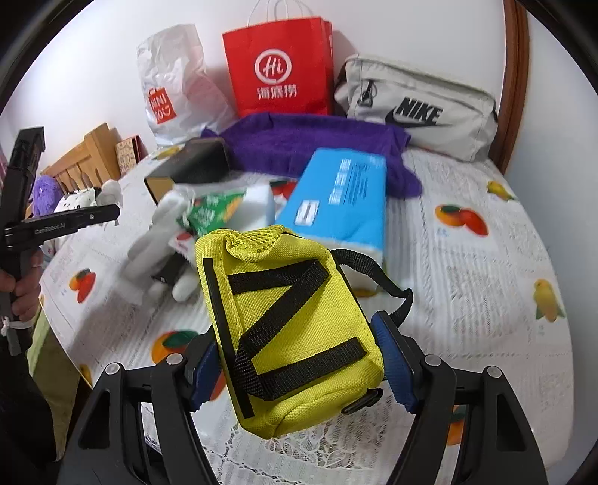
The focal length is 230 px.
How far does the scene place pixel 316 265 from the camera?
12.6 centimetres

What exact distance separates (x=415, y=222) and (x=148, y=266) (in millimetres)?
308

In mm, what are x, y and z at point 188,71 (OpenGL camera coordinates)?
(-260, 411, -346)

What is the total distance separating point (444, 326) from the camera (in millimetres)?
164

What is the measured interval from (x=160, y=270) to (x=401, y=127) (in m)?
0.46

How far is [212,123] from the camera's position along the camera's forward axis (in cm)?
46.7

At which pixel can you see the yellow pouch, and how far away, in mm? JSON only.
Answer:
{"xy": [288, 332], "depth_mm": 105}

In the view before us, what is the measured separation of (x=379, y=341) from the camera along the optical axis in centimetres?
9.6

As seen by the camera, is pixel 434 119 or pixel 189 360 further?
pixel 434 119

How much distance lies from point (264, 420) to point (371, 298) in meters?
0.14

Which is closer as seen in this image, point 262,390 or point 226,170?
point 262,390

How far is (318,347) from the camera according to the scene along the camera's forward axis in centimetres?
10.0

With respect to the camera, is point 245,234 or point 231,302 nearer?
point 231,302

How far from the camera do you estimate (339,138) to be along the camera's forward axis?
1.323 feet

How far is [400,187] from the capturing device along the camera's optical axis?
0.27 meters

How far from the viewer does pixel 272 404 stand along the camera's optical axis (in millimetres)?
79

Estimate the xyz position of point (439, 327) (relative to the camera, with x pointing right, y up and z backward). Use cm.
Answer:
(11.5, -6.2, -16.4)

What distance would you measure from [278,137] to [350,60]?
238 millimetres
